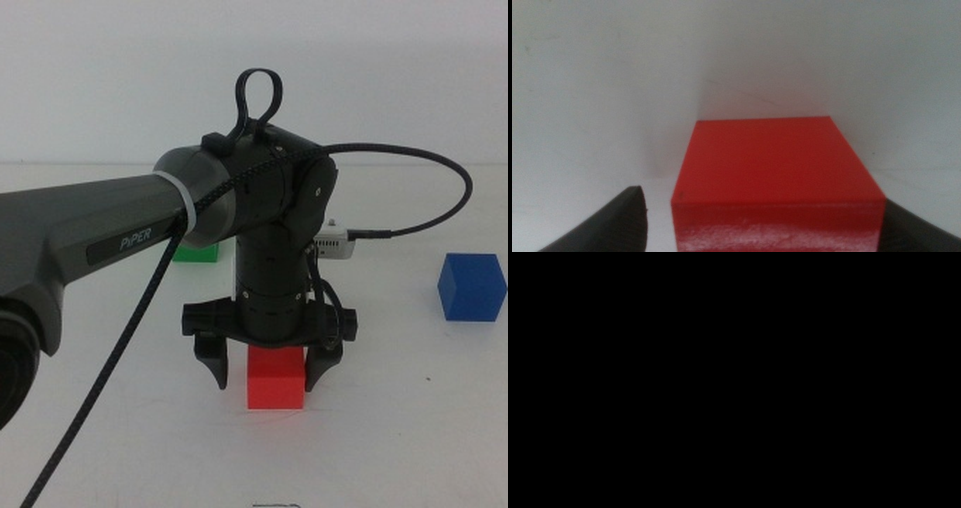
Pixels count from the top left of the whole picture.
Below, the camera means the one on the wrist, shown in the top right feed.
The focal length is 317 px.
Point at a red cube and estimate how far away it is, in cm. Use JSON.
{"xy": [775, 176], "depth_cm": 8.5}
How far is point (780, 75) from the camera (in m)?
0.113
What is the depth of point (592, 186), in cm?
13.1
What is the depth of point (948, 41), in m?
0.108
